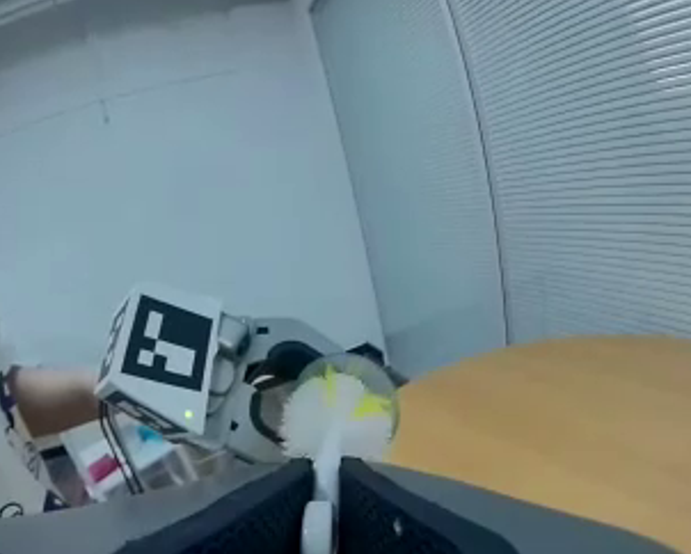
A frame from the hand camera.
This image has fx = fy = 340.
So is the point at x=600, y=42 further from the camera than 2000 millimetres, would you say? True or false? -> False.
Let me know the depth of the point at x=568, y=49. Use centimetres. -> 68.1 centimetres.
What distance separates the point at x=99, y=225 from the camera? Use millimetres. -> 1706 millimetres.
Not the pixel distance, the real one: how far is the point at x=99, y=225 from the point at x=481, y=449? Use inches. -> 82.8 inches.
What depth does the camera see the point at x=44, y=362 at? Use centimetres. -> 166.9 centimetres.
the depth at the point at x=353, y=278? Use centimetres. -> 214.3 centimetres.
